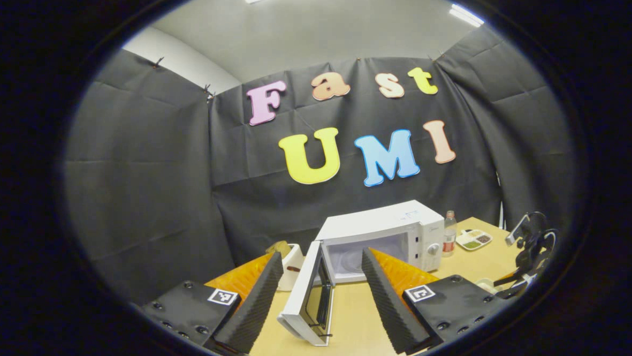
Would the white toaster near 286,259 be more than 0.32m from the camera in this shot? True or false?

True

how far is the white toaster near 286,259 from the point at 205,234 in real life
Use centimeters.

The real-world distance between the point at 205,234 and the white toaster near 286,259 is approximately 52.8cm.

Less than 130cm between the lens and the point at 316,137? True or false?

True

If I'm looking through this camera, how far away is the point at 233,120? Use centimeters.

The point at 233,120 sits 105.5cm from the camera.

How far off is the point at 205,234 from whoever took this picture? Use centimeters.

The point at 205,234 appears at a camera distance of 77.1cm.

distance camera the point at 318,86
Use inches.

Along the camera's viewing axis, the point at 318,86 is 42.3in out.

